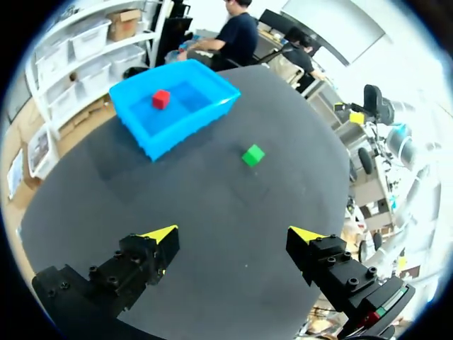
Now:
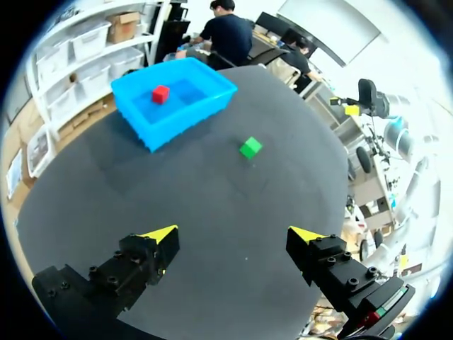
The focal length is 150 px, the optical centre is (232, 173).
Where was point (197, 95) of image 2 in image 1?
[199, 100]
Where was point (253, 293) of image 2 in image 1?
[252, 298]
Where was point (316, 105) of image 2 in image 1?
[319, 104]
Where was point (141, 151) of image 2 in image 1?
[142, 159]
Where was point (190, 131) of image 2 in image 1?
[191, 138]
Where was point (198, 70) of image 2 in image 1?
[200, 73]
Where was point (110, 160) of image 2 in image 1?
[111, 170]
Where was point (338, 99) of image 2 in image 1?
[343, 104]
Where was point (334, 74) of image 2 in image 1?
[337, 72]
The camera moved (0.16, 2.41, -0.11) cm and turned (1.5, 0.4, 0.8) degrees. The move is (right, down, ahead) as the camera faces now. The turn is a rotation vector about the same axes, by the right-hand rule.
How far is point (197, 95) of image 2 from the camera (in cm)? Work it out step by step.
Match in image 1: (199, 100)
Lens distortion: too large to triangulate
Estimated depth ≈ 33.6 cm
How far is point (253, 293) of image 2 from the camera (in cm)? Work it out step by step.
Match in image 1: (252, 298)
Lens distortion: too large to triangulate
Estimated depth ≈ 20.0 cm
